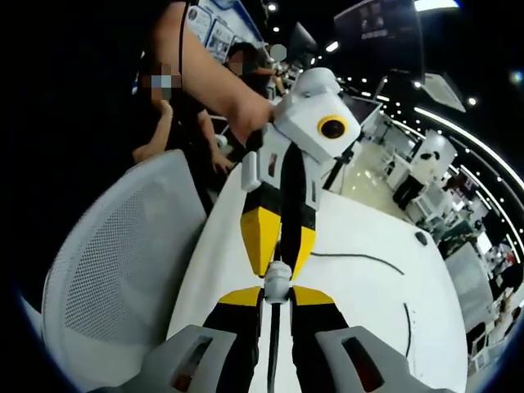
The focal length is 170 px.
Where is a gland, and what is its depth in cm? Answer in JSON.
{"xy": [278, 282], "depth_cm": 11.1}
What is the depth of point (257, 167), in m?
0.125
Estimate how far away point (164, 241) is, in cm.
25.7
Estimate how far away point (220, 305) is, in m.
0.074
